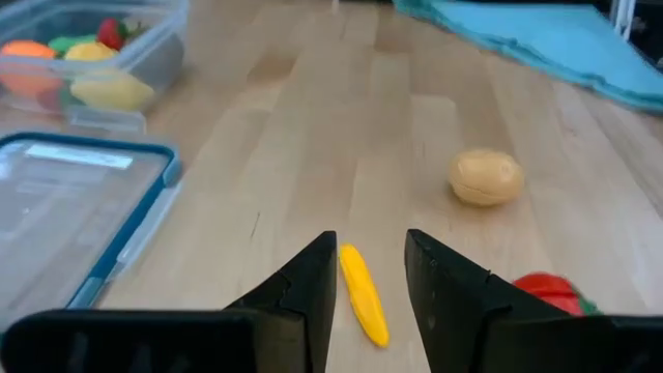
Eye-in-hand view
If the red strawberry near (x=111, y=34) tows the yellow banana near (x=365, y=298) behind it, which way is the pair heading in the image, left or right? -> left
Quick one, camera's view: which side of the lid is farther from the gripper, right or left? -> left
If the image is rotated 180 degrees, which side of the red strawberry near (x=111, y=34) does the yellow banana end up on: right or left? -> left
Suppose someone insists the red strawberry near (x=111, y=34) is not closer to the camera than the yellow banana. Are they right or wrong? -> right
